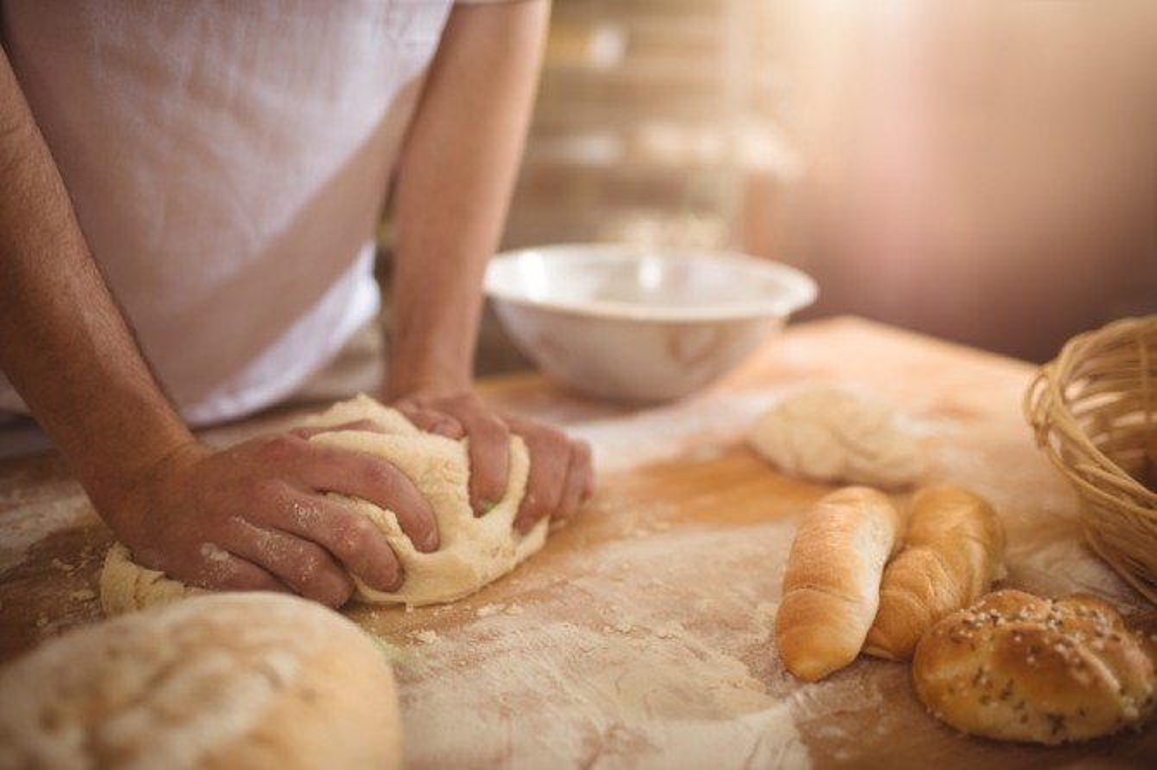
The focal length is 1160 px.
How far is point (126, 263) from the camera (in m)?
0.954
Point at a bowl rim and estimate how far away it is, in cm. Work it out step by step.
Position in the image: (657, 313)
Edges: (487, 275), (815, 292)
Size in the image = sqrt((815 - 487)^2 + (292 - 275)^2) = 328 px
Real size ≈ 32.3 cm
Distance from the camera = focal length * real size / size in the image = 1160 * 32.3 / 328 = 114.2 cm
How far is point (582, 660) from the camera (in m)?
0.735
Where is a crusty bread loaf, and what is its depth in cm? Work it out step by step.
Position in the image: (834, 580)
Edges: (802, 677), (866, 487)
Size in the image = sqrt((866 - 802)^2 + (677 - 487)^2) = 200 px
Real size ≈ 13.0 cm
Distance from the camera = focal length * real size / size in the image = 1160 * 13.0 / 200 = 75.4 cm
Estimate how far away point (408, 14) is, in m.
0.938
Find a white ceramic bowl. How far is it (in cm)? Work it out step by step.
Position in the image: (641, 313)
Edges: (496, 309), (810, 302)
Size in the image = sqrt((810 - 496)^2 + (309 - 302)^2) = 314 px
Real size ≈ 30.1 cm
Distance from the camera = focal length * real size / size in the image = 1160 * 30.1 / 314 = 111.2 cm
